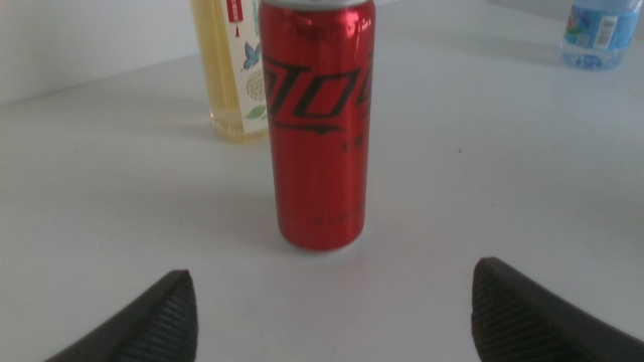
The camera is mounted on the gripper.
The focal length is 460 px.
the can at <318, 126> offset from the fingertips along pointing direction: 11.4 centimeters
